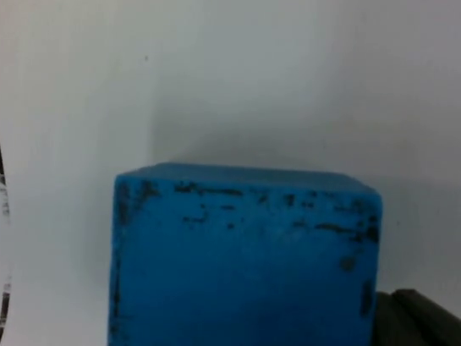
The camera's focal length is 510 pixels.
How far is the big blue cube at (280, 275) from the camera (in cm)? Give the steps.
Physical span ≈ 5.0 cm
Edge pixels: (111, 268), (376, 280)
Span in the image = √((376 − 111)² + (280 − 268)²) = 265 px
Distance from the camera = focal length × physical span / span in the image = 510 × 5.0 / 265 = 9.6 cm
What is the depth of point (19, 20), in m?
0.154
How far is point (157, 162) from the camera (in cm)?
15.0
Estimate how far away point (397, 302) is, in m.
0.111
